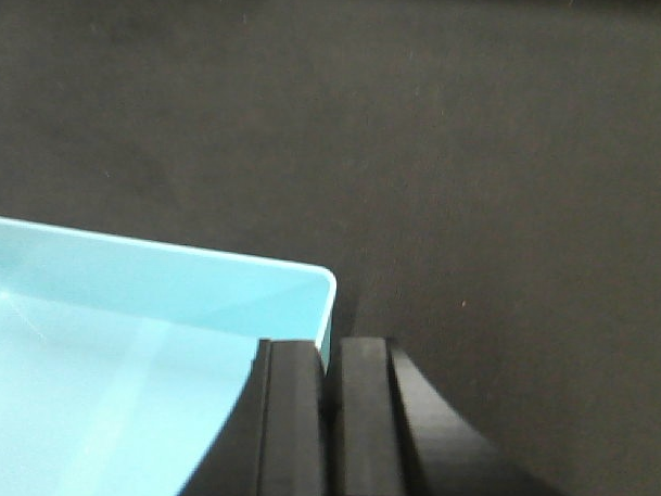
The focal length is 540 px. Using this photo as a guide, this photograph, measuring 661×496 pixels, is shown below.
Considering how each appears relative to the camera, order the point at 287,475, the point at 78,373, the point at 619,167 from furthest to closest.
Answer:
1. the point at 619,167
2. the point at 78,373
3. the point at 287,475

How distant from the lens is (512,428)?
1.241 ft

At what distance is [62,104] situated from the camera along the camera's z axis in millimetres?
645

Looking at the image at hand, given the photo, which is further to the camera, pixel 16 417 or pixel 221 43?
pixel 221 43

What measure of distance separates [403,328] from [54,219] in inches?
14.10

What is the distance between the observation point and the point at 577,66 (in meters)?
0.606

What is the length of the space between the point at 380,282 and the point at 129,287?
20.3 cm

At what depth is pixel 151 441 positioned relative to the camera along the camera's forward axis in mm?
394

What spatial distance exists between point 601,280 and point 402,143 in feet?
0.755

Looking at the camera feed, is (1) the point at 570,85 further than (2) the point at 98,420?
Yes

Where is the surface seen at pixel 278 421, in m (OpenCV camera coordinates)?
(-0.008, 0.028, 0.088)

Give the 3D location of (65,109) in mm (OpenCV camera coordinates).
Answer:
(-318, -167, 639)

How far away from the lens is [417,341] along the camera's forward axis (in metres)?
0.424

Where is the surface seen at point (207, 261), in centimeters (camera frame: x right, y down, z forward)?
(-8.2, 0.9, 35.7)

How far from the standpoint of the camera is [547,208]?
19.34 inches

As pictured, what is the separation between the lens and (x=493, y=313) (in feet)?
1.419

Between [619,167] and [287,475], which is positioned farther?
[619,167]

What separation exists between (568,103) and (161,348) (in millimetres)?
475

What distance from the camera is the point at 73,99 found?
0.650 meters

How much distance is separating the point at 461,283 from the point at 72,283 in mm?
319

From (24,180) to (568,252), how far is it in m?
0.544

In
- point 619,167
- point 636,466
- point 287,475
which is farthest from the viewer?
point 619,167

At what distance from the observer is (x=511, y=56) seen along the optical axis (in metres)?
0.627
